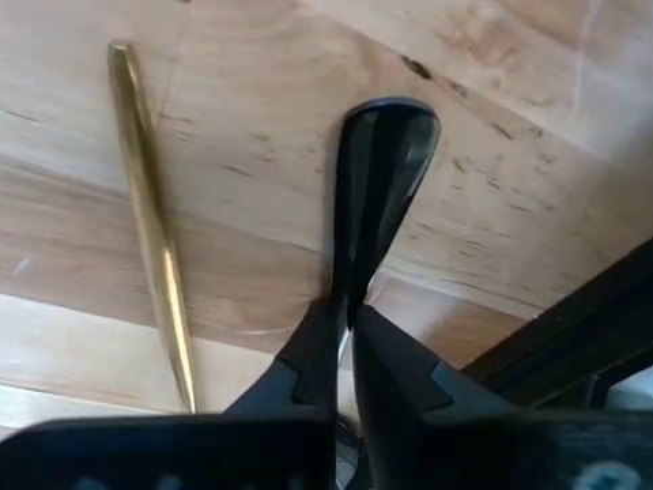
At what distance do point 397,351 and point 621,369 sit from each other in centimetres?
5.6

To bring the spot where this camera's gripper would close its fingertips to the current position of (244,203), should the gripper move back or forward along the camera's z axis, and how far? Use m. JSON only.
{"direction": "back", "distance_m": 0.024}

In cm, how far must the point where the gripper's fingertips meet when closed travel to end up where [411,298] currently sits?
1.5

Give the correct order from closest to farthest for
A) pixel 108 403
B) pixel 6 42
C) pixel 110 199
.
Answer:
pixel 6 42 < pixel 110 199 < pixel 108 403

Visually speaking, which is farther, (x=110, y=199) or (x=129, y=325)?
(x=129, y=325)

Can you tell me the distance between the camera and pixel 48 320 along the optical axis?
0.11 meters

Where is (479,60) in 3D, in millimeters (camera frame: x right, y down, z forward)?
(23, -28, 67)

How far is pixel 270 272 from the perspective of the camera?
3.98 inches

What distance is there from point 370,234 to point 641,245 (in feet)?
0.20

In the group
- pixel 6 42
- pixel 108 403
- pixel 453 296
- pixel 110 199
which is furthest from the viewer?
pixel 108 403

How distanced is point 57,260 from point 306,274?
55 millimetres

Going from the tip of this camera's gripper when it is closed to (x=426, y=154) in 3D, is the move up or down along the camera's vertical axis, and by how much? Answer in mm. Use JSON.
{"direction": "up", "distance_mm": 34}

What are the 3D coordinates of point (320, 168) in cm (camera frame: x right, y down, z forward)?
(-0.1, -1.4, 8.1)

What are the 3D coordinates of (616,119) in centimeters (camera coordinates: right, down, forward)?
(4.9, -2.1, 7.6)

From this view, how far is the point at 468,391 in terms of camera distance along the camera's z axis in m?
0.07

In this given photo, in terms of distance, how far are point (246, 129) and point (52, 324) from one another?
0.08 m

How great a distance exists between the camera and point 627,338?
0.319ft

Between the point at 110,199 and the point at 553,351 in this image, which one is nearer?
the point at 110,199

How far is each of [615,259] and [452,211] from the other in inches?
1.71

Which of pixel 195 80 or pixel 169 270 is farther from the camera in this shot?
pixel 169 270

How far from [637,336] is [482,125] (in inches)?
2.36

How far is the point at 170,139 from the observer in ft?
0.24

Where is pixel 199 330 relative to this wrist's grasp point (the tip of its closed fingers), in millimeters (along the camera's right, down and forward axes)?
(-41, 4, 7)

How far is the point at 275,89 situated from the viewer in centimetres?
6.9

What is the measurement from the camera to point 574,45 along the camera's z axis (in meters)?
0.07

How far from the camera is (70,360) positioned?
12.5 centimetres

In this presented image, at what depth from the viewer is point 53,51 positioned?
0.207 feet
